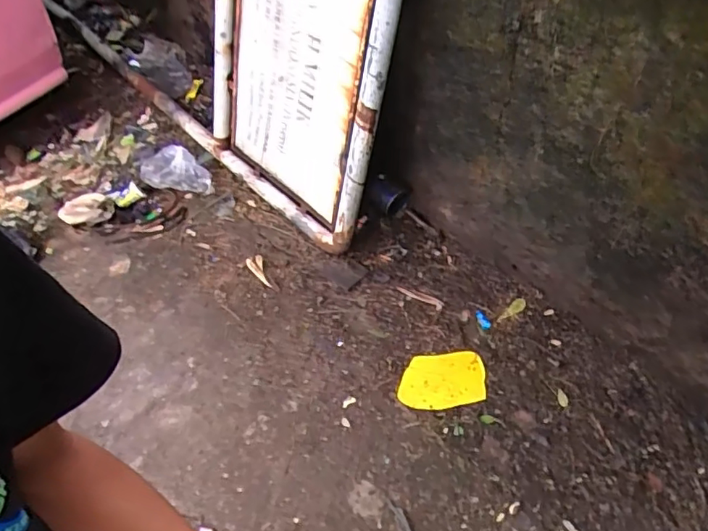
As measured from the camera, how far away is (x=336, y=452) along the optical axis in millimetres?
1305

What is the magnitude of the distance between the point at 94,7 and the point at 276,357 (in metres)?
1.81

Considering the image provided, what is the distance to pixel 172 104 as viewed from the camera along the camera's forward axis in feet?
6.62

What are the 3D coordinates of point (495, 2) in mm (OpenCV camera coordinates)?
(285, -529, 1116)

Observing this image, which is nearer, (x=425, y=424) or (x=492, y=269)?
(x=425, y=424)

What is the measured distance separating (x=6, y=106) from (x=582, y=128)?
186.9cm

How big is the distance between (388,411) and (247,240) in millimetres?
675

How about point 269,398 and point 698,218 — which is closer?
point 698,218

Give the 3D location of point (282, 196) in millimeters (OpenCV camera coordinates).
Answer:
(-215, -211, 1716)

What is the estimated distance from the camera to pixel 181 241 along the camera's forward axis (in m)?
1.70

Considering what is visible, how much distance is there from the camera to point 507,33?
1131mm

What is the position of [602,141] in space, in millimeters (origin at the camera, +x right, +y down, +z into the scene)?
(504, -252, 1117)

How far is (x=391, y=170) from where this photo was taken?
1.69m

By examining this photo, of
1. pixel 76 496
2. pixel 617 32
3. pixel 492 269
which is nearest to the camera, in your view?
pixel 76 496

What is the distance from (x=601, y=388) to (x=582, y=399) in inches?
2.21

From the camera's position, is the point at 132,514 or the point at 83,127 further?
the point at 83,127

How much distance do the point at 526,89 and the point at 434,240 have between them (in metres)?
0.56

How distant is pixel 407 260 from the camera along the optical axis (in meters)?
1.61

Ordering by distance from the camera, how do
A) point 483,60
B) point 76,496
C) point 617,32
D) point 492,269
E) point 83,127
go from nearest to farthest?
point 76,496
point 617,32
point 483,60
point 492,269
point 83,127

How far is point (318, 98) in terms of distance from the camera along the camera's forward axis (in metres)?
1.45

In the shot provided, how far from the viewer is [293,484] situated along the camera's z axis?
1272 millimetres

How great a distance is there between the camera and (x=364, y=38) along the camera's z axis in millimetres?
1243

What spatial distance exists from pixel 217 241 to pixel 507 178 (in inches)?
33.82
